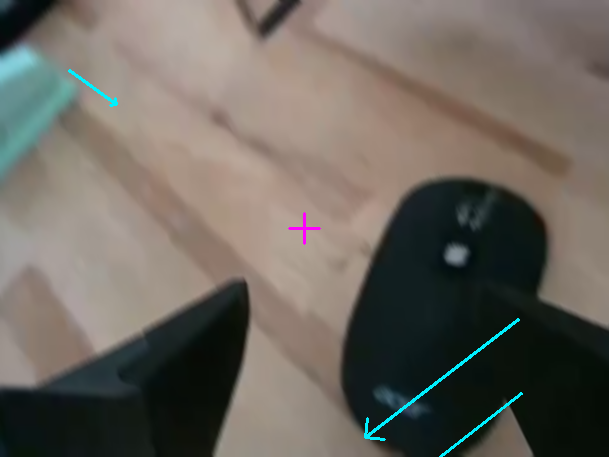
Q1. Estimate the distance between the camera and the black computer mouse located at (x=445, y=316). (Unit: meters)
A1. Approx. 0.163 meters

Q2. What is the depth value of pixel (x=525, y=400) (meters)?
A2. Approx. 0.082 meters

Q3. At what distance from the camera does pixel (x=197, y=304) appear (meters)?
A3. Approx. 0.090 meters

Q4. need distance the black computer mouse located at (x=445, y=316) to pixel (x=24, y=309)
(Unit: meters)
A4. Approx. 0.248 meters

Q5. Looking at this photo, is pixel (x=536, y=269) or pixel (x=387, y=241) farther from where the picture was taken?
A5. Pixel (x=387, y=241)

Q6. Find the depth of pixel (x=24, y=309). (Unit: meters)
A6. Approx. 0.260 meters

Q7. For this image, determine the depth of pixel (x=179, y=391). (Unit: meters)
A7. Approx. 0.068 meters

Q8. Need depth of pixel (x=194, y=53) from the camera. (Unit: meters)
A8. Approx. 0.312 meters

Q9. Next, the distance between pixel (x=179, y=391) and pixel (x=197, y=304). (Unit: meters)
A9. Approx. 0.025 meters

